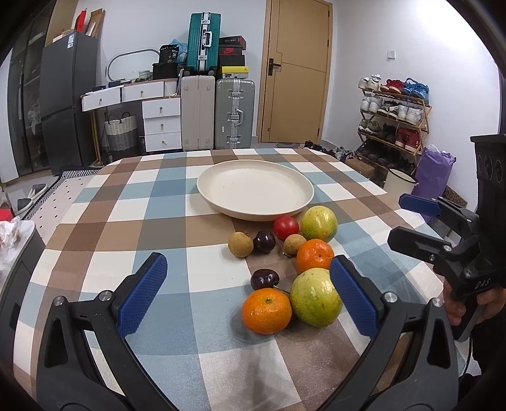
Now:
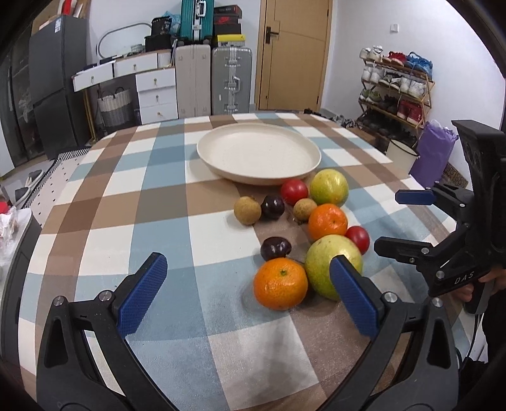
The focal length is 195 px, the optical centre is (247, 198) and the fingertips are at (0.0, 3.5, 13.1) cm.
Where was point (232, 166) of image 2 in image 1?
[229, 202]
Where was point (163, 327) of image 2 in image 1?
[157, 343]
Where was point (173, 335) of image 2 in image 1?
[166, 351]
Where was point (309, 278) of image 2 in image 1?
[293, 306]
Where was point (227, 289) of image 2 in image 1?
[218, 314]
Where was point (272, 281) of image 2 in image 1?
[257, 308]
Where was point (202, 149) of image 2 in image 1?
[201, 184]
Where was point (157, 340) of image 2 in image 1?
[152, 354]
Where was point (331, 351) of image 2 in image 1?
[313, 373]
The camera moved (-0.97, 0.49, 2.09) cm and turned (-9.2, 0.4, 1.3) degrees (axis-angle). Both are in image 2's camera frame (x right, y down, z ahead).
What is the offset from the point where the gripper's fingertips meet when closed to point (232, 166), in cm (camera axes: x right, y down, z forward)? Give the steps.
In image 1: (229, 202)
Lens distortion: small
Without the rotation = (229, 202) rotated by (9.2, -0.4, -1.3) degrees = (227, 171)
Shift in x = 227 - 232 = -5 px, too small to triangulate
Depth ~ 31.0 cm
Right of the camera ~ -2.5 cm
Down from the camera ~ -5.2 cm
From the fingertips = (right, down, depth) - fingertips = (-2.5, -5.2, 31.0) - (0.0, 3.5, 13.1) = (-2.5, -8.7, 17.9) cm
Between the fingers? no
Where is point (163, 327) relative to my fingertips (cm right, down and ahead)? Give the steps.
In image 1: (157, 343)
Lens distortion: too large to triangulate
Depth ~ 12.1 cm
Right of the camera ~ -6.8 cm
Down from the camera ~ 10.4 cm
From the fingertips = (right, down, depth) - fingertips = (-6.8, 10.4, 12.1) - (0.0, 3.5, 13.1) = (-6.8, 6.9, -1.0) cm
Between the fingers? no
